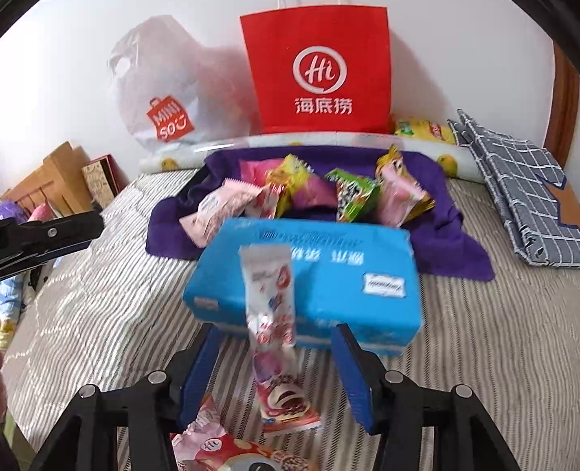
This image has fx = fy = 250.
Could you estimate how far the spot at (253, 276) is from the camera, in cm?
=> Close to 11.7 centimetres.
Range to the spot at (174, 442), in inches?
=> Approximately 3.2 inches.
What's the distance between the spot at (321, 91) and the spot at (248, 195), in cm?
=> 25.5 centimetres or so.
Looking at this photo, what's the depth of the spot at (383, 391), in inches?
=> It's about 2.6 inches away.
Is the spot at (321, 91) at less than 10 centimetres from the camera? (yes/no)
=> no
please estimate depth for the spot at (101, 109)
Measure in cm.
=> Maybe 52.6 centimetres.
